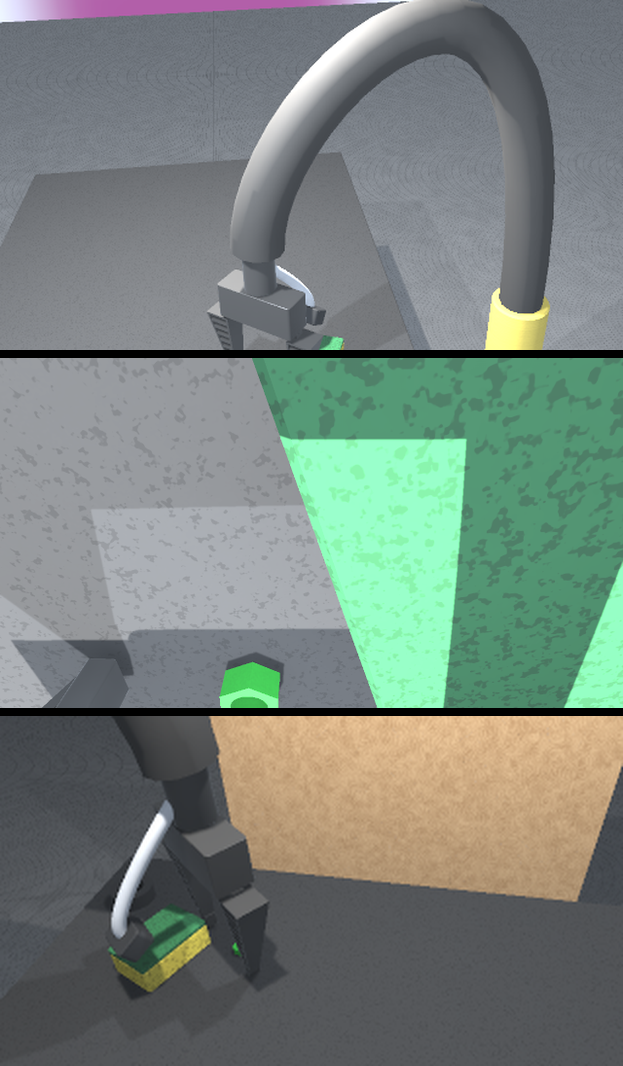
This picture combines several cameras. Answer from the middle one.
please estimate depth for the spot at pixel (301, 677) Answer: Relative to the camera, the spot at pixel (301, 677) sits at a depth of 10.7 cm.
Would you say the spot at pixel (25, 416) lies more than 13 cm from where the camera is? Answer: no
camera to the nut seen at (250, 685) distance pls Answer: The nut seen at (250, 685) sits 9.7 cm from the camera.
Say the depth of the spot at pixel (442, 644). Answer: The distance from the camera to the spot at pixel (442, 644) is 4.5 cm.
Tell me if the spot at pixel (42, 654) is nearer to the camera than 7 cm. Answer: no
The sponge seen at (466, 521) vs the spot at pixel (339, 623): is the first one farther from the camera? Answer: no
